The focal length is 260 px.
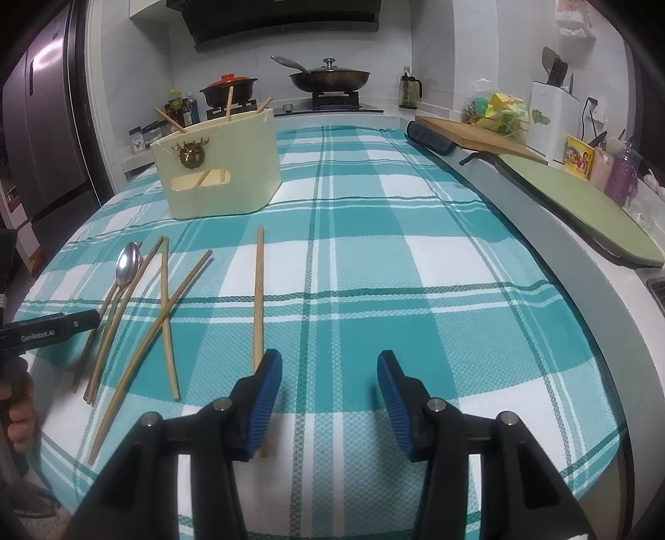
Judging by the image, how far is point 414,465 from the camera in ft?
0.35

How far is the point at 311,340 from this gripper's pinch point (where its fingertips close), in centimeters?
4.6

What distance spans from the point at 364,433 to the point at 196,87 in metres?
1.54

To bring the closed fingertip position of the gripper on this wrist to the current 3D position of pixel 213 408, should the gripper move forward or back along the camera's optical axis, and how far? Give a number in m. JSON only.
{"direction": "back", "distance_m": 0.058}

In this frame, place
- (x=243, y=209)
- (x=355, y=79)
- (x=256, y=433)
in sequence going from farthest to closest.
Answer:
(x=355, y=79)
(x=243, y=209)
(x=256, y=433)

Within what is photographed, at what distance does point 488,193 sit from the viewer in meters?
0.30

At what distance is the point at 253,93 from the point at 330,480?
1.45 meters

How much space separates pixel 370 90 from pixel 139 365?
4.610 ft

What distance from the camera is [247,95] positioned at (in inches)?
31.45

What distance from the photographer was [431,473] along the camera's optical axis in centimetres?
4.9

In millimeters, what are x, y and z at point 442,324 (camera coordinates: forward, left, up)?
(175, -85, -27)

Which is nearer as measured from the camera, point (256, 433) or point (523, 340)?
point (256, 433)

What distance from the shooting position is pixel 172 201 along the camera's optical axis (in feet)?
0.99

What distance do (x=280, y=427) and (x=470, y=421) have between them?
0.339 feet

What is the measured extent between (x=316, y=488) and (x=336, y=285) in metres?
0.15

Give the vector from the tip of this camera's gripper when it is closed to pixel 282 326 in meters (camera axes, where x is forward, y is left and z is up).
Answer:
(0.054, 0.034, 0.008)

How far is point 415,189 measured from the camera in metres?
0.34

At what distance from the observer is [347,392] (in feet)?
0.47

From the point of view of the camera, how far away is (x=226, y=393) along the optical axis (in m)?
0.14

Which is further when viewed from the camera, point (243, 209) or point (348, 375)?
point (243, 209)

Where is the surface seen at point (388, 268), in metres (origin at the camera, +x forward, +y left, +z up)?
(0.222, -0.053, 0.017)

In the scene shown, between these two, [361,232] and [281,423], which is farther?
[361,232]

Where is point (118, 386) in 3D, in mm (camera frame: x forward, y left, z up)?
(134, 159, -75)

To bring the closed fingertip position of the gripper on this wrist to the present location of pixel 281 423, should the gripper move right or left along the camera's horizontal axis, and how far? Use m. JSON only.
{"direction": "left", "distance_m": 0.028}

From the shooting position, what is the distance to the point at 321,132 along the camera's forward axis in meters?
0.66

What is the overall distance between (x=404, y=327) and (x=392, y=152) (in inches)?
18.19

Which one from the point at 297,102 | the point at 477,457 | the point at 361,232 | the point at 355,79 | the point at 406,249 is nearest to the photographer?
the point at 477,457
